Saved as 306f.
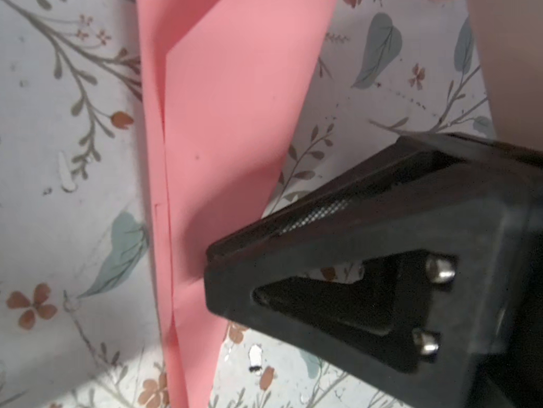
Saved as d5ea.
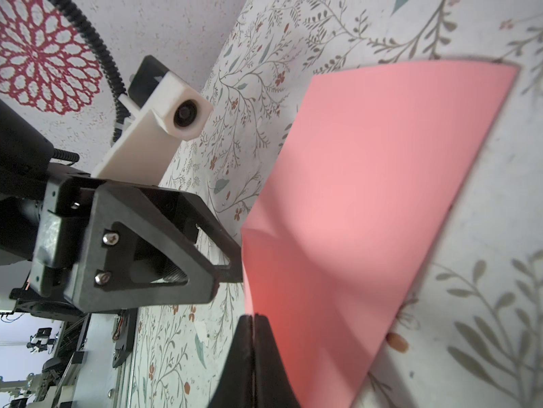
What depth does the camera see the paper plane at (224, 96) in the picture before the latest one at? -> 0.121 meters
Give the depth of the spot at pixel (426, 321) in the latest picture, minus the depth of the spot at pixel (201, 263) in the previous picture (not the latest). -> -0.032 meters
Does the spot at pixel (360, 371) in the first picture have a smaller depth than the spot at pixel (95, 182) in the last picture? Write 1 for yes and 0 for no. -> 1
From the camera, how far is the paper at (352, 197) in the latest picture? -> 0.119 meters
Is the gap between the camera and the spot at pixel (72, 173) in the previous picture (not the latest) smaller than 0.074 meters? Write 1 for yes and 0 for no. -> 0
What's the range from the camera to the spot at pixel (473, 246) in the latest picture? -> 0.084 meters
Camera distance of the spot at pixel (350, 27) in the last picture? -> 0.162 meters
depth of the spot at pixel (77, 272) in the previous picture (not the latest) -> 0.098 meters
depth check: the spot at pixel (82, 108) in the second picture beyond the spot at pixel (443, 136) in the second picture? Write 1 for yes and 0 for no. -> 1
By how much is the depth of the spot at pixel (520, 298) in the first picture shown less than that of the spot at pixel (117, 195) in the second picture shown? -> 0.023 meters
